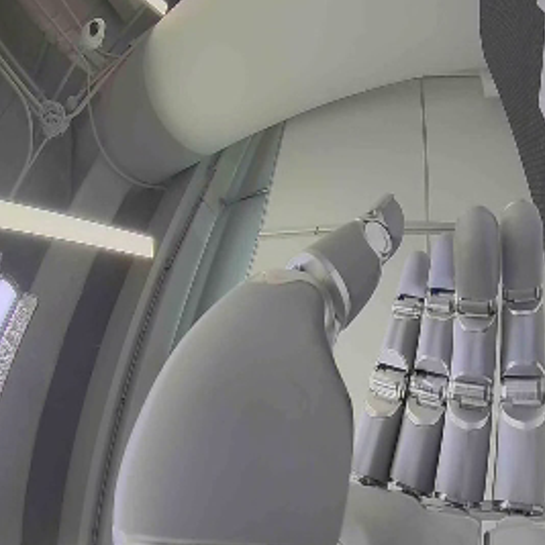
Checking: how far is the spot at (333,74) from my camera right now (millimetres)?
Around 1283 mm.
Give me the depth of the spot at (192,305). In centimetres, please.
205.8 cm or so.
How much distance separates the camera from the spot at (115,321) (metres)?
That's 1.742 m.
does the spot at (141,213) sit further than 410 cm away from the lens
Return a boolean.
False
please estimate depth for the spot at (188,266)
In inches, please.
Around 82.9 in.
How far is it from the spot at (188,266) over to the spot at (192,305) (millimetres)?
My estimate is 237 mm.
